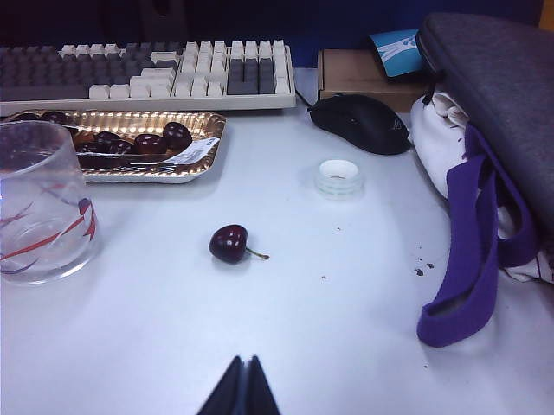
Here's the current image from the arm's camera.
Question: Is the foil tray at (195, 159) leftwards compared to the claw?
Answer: yes

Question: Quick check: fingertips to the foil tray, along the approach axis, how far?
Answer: About 27.5 cm, forward only.

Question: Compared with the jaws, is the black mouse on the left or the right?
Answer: Hmm, right.

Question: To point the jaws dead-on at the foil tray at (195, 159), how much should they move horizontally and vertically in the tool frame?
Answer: Move 7.8 cm to the left and 7.4 cm down.

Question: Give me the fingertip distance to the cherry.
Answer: 18.8 cm from the fingertips.

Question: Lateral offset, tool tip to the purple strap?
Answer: Maybe 12.8 cm to the right.

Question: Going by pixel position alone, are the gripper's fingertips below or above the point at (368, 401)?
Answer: The gripper's fingertips appear above the point at (368, 401) in the image.

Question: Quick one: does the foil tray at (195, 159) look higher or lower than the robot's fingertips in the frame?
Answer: The foil tray at (195, 159) is higher in the frame.

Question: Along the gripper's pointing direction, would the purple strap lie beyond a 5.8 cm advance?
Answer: yes

